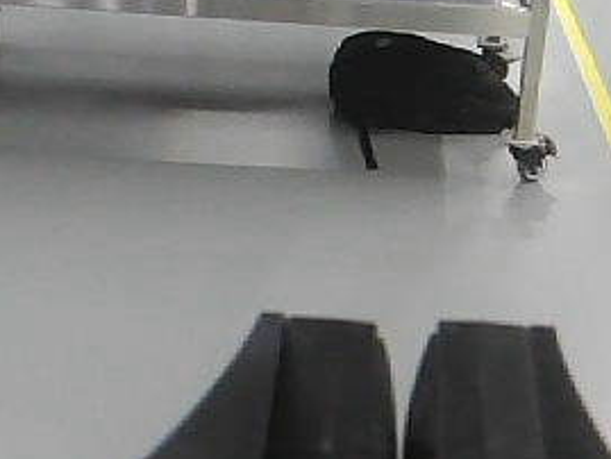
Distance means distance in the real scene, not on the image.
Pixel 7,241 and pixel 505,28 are 104 centimetres apart.
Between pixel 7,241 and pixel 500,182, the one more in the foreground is pixel 7,241.
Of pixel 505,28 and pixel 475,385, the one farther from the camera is pixel 505,28.
